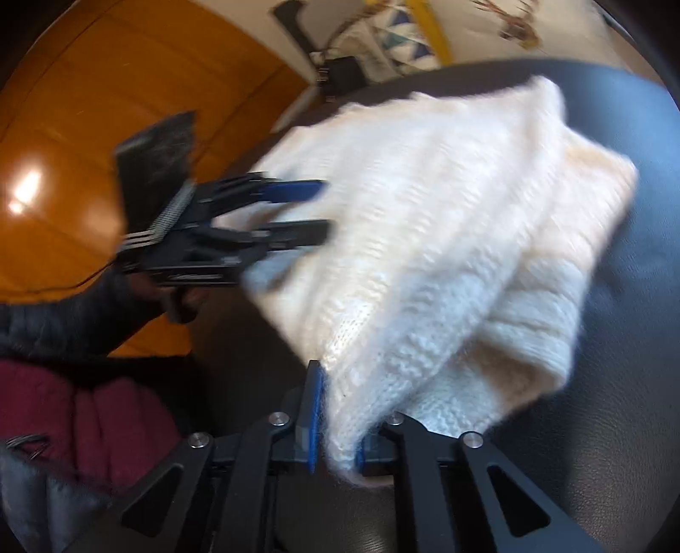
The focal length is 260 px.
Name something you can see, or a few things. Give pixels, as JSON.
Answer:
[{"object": "dark sleeve", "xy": [64, 323]}, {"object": "sweater", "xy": [425, 213]}]

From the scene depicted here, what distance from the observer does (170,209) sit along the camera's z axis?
16.8 cm

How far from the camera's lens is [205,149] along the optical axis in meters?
1.072

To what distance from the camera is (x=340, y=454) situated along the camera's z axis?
7.8cm

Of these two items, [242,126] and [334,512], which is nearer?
[334,512]

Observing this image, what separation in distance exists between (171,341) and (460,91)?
1.496 meters

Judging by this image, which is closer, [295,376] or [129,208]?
[129,208]

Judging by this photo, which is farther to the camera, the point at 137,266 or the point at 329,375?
the point at 137,266

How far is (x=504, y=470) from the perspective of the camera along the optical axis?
0.160 feet

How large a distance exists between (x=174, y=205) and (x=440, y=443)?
225 mm

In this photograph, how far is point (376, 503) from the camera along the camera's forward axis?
13.0 cm

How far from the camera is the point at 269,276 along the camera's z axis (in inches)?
7.68

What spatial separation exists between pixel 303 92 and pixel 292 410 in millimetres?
1794

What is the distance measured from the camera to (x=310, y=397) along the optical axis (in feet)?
0.297

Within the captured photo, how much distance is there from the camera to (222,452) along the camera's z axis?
64 mm

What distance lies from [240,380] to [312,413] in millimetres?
235

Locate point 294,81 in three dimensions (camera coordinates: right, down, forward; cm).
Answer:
(-25.5, -135.0, 121.0)

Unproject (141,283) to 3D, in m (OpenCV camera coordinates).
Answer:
(-0.209, -0.014, 0.225)
